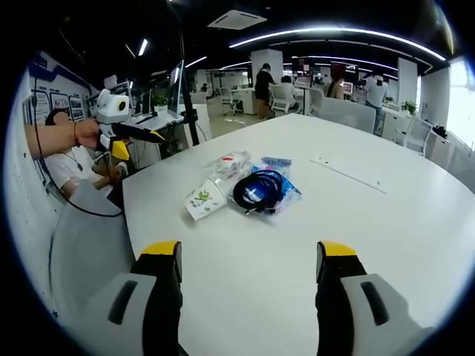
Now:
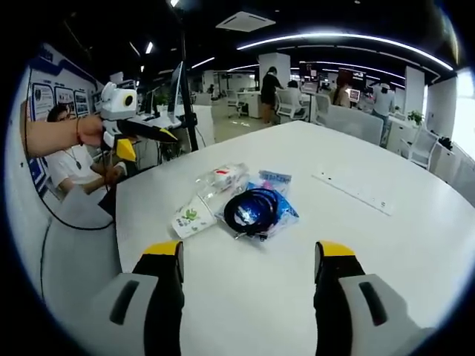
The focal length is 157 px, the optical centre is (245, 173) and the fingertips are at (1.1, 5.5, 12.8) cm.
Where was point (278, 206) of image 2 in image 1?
[282, 185]
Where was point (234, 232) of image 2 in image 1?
[244, 210]
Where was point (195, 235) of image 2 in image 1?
[208, 216]
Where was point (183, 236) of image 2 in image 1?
[196, 218]
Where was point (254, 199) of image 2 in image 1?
[260, 180]
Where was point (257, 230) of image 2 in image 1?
[266, 206]
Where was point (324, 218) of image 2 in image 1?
[324, 196]
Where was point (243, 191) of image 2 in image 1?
[249, 174]
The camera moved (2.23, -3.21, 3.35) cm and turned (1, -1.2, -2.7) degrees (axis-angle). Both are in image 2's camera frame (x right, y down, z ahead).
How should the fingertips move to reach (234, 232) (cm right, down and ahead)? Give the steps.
In image 1: (244, 210)
Lens distortion: too large to triangulate
Depth by eye ~ 31.0 cm
Right of the camera ~ -2.3 cm
Down from the camera ~ 12.3 cm
Offset = (right, down, depth) - fingertips = (-2.3, 12.3, 31.0) - (1.1, 5.5, 12.8) = (-3.4, 6.8, 18.2) cm
Between the fingers? no
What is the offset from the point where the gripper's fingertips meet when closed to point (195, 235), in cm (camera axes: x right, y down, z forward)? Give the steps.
In image 1: (208, 216)
Lens distortion: too large to triangulate
Depth by eye ~ 30.4 cm
Right of the camera ~ -10.7 cm
Down from the camera ~ 13.2 cm
Offset = (right, down, depth) - fingertips = (-10.7, 13.2, 30.4) - (1.1, 5.5, 12.8) = (-11.8, 7.7, 17.6) cm
Between the fingers? no
